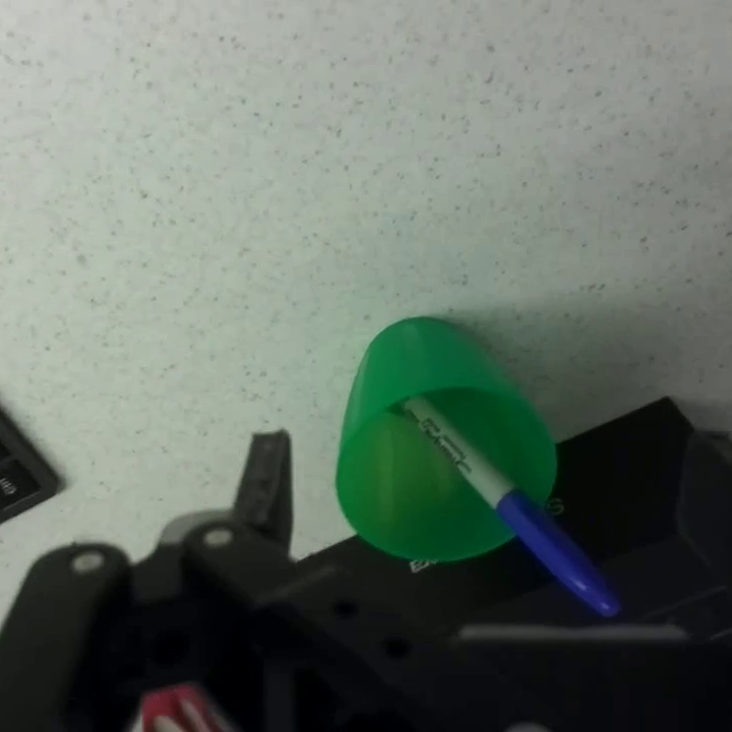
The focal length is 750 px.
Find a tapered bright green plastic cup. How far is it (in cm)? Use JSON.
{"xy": [420, 514], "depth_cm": 29.4}
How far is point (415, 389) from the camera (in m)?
0.247
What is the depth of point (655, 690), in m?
0.087
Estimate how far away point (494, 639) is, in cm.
9.7
